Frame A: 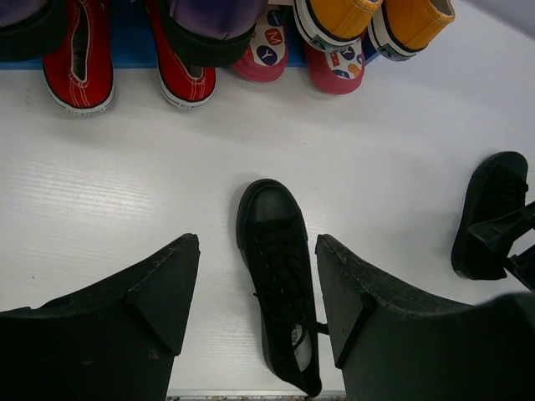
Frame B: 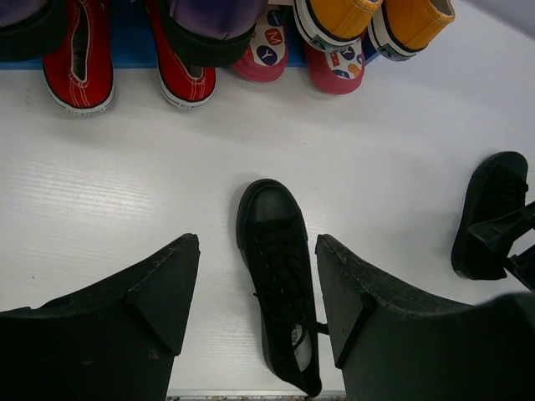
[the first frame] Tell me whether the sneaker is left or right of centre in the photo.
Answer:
Left
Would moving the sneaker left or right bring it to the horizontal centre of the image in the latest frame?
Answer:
Right
